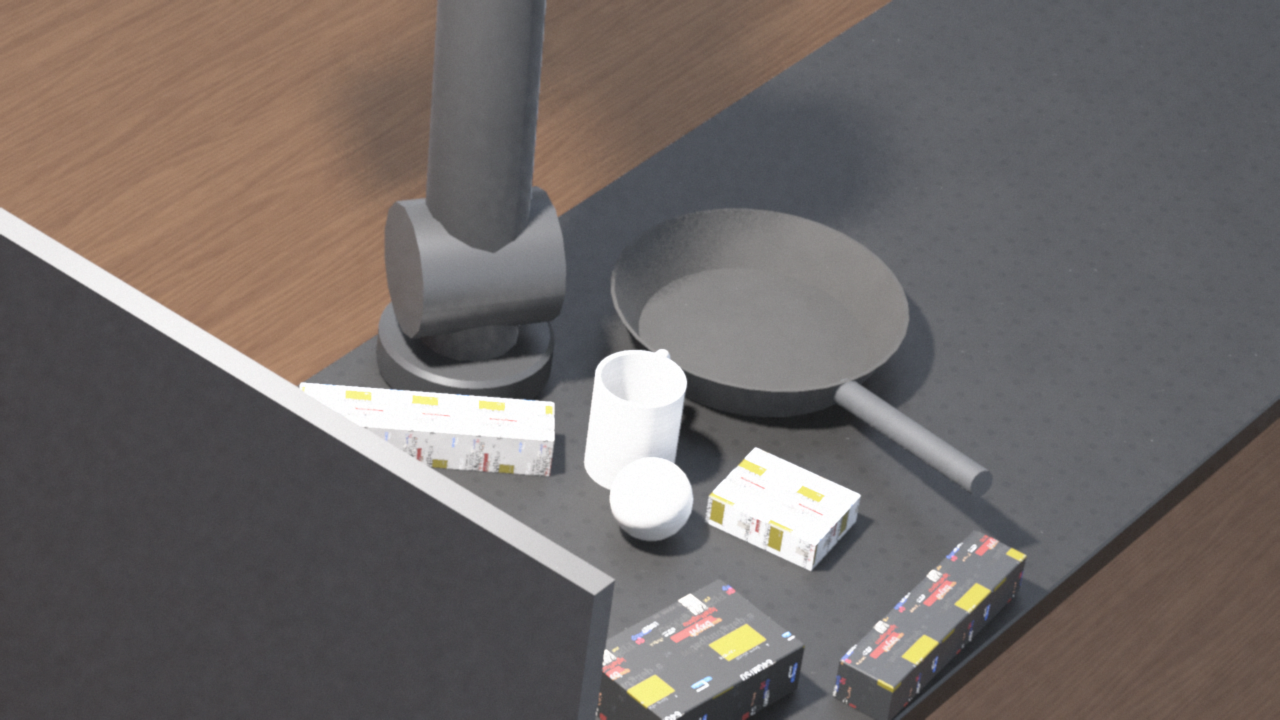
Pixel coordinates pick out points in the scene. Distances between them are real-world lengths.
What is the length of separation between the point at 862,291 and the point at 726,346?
13.0cm

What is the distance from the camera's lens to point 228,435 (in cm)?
268.6

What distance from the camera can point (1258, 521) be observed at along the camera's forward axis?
4.640 m

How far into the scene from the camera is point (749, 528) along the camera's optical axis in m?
3.187

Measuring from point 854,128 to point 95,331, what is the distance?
1.081 m

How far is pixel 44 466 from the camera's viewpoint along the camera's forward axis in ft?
9.282

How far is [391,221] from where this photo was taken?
128.54 inches

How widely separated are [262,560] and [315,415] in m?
0.136

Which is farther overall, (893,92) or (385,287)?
(385,287)

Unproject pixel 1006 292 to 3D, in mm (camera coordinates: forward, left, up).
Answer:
(3483, -303, 56)

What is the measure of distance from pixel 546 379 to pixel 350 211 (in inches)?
64.27

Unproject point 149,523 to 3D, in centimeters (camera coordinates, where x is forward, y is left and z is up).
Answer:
(278.2, 32.4, -10.8)

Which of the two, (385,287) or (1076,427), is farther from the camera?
(385,287)

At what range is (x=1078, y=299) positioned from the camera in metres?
3.486

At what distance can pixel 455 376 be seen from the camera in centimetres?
325.8

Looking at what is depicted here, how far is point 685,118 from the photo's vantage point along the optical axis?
5134mm

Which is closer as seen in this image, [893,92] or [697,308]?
[697,308]
